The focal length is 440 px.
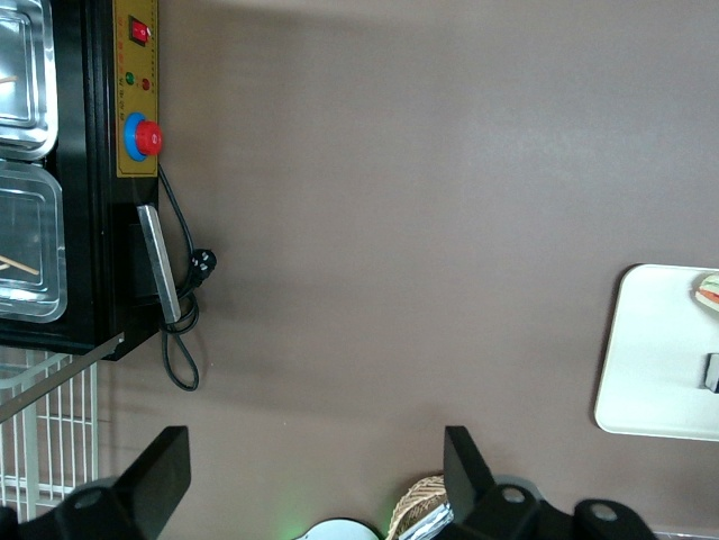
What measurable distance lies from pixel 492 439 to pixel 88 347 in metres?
0.554

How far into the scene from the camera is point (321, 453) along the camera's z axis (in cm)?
67.0

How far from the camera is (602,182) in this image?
1.831 ft

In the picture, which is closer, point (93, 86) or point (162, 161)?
point (93, 86)

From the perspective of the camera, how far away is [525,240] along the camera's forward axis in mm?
579

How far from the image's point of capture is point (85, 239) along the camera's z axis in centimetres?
46.5

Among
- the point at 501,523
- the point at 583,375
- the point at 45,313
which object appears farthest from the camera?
the point at 583,375

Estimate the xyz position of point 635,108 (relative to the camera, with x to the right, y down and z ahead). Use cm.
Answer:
(33.9, -20.8, 53.8)

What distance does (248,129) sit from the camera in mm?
566

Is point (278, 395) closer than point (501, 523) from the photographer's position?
No

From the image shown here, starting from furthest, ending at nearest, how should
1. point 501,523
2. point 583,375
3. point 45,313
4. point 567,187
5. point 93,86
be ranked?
point 583,375
point 567,187
point 45,313
point 93,86
point 501,523

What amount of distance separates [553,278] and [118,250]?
1.792 feet

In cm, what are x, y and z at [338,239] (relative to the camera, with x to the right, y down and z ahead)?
(-3.2, -5.0, 59.2)

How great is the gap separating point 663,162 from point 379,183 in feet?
1.187

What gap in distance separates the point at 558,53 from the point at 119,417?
0.805 meters

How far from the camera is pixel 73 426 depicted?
67.8 cm

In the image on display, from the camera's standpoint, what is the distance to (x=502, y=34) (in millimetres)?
527

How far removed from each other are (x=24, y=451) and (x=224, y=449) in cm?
28.3

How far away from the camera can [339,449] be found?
0.666m

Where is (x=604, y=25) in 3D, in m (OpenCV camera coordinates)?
(0.291, -0.300, 0.520)

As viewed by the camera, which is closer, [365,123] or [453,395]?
[365,123]

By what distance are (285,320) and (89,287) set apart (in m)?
0.246

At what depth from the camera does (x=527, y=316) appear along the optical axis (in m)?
0.602
